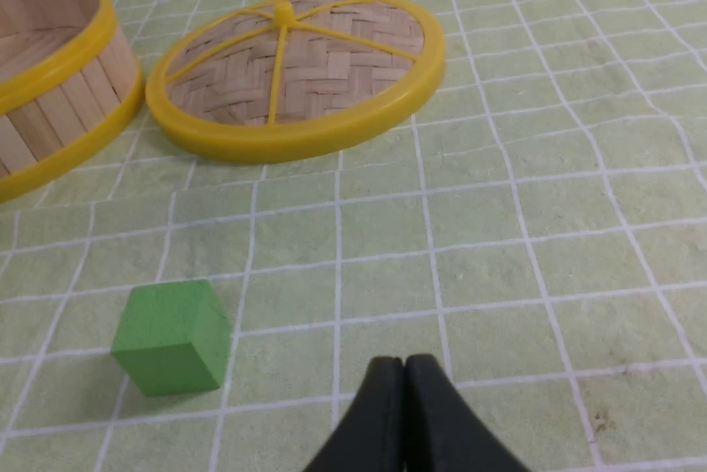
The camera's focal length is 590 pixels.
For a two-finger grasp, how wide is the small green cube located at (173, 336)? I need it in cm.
5.2 cm
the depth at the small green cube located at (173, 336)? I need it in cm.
23.8 cm
